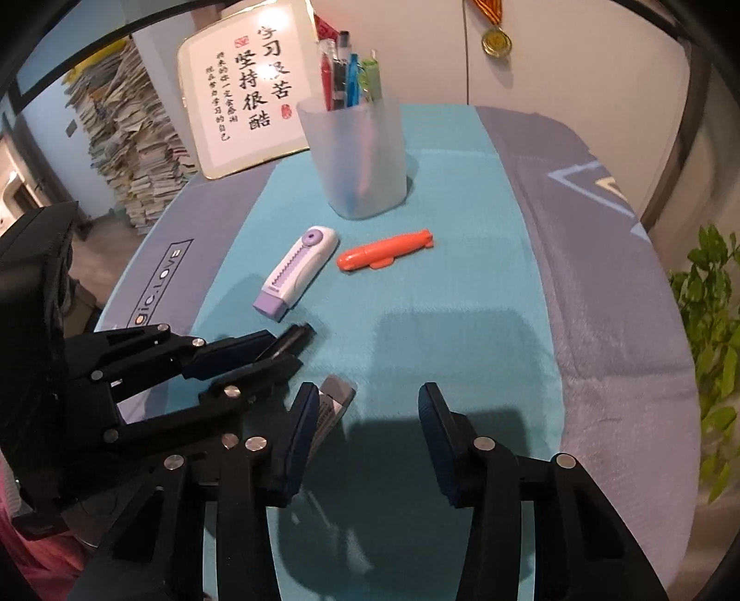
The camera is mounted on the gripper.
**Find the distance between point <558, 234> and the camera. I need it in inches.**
7.3 in

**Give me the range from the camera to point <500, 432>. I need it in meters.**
0.125 m

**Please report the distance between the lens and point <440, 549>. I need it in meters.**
0.099 m

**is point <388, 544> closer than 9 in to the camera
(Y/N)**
Y

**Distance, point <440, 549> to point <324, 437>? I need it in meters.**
0.084 m

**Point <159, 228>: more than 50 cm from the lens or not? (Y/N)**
N

